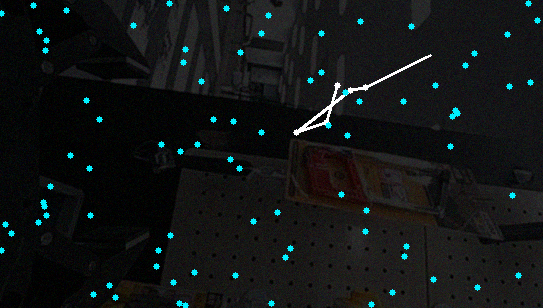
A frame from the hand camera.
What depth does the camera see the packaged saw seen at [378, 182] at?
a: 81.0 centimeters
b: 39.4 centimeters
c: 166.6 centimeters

b: 39.4 centimeters

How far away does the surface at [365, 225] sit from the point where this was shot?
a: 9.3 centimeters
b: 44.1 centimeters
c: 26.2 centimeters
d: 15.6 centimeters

b: 44.1 centimeters

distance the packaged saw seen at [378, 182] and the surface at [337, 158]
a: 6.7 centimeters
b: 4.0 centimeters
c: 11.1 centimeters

a: 6.7 centimeters

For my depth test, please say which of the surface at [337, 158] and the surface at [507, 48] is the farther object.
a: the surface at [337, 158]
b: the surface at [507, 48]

b: the surface at [507, 48]

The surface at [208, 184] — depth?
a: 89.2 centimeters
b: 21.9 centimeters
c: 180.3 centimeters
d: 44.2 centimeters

d: 44.2 centimeters

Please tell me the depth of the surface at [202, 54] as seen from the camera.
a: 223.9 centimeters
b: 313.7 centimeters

b: 313.7 centimeters

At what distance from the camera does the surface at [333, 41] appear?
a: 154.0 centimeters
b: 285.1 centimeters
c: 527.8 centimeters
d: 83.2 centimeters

b: 285.1 centimeters

